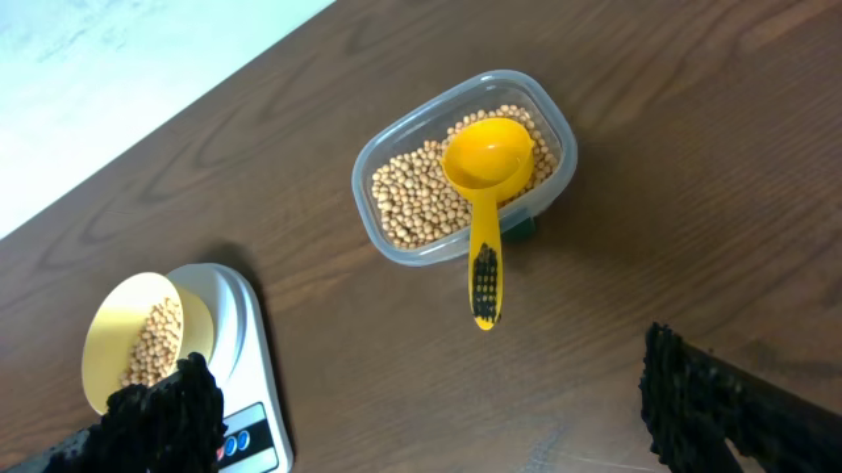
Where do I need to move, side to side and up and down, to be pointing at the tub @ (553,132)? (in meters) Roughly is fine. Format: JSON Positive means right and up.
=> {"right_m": 0.09, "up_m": 0.01}
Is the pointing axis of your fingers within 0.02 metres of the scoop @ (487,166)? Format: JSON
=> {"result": false}
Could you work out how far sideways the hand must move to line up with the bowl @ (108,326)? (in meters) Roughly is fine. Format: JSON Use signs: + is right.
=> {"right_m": -0.28}
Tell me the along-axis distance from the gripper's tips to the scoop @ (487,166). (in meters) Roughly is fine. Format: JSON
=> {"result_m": 0.24}
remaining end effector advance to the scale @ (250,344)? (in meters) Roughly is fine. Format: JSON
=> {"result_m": 0.23}
